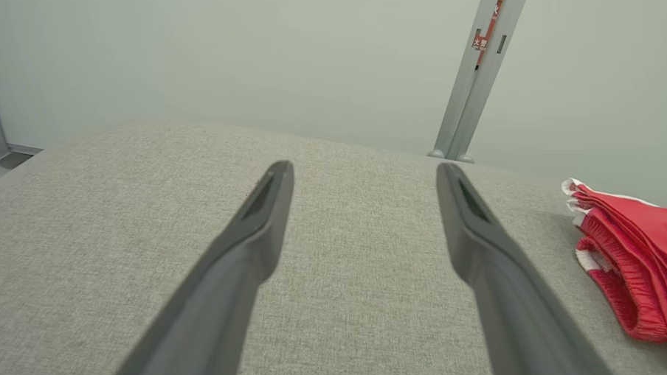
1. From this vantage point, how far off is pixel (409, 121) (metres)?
The range from the camera to pixel (409, 121) is 0.742 m.
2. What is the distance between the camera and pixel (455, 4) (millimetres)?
The distance between the lens and pixel (455, 4) is 609 mm.
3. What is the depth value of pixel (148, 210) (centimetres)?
From where the picture was taken, pixel (148, 210) is about 30.3 cm away.
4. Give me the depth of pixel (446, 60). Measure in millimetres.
From the viewpoint of this photo, pixel (446, 60) is 664 mm away.
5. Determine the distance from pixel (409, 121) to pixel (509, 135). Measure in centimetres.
The 3D distance between pixel (409, 121) and pixel (509, 135) comes to 21.8 cm.
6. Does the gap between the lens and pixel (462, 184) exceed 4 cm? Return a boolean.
True
